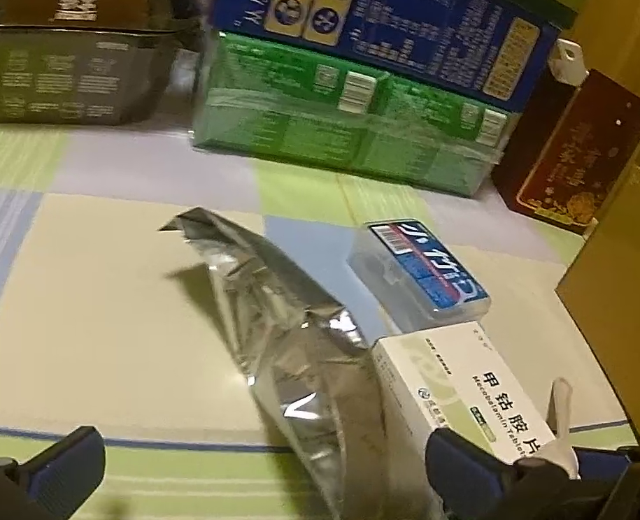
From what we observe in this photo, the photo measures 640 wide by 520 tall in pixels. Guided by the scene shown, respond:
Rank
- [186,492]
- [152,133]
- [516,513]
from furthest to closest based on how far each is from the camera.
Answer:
[152,133] → [186,492] → [516,513]

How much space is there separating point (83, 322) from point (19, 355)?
0.04 meters

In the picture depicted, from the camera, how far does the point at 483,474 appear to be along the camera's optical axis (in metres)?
0.11

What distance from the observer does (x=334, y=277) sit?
32.5cm

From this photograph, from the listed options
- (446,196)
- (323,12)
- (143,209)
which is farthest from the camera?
(446,196)

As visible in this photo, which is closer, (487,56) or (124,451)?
(124,451)

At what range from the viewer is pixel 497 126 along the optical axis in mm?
434

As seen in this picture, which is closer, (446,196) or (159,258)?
(159,258)

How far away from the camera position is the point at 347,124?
40.2 centimetres

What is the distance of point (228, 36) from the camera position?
344mm

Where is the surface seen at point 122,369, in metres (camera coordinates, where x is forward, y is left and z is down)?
(0.221, 0.089, 0.049)

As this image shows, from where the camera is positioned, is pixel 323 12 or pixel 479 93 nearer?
pixel 323 12

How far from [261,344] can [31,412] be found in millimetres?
103

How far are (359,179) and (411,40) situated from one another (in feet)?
0.41

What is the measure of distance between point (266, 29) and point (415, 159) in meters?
0.17

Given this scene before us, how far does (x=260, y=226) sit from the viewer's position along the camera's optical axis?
340 mm

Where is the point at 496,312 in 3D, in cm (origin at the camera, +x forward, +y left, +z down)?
(35.6, -12.6, 3.5)

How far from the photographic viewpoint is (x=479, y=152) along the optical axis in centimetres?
44.4

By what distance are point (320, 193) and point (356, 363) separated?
0.741ft

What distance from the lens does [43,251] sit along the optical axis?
0.26m

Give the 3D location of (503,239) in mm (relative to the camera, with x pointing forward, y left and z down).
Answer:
(446, -163, -20)

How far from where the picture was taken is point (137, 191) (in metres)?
0.33

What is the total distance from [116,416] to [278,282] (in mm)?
90
